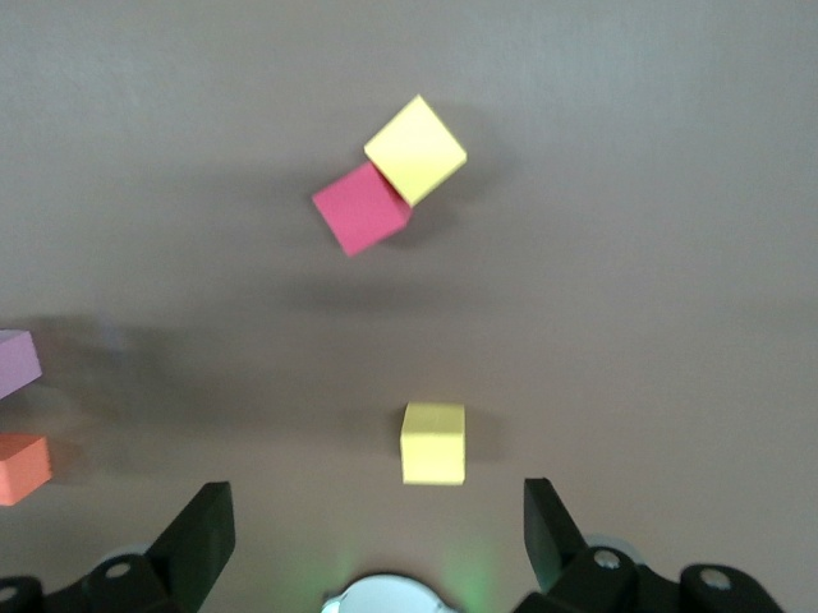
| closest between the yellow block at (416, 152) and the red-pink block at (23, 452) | The yellow block. |
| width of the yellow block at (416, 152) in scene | 6.0 cm. |
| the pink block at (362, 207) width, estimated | 6.4 cm. |
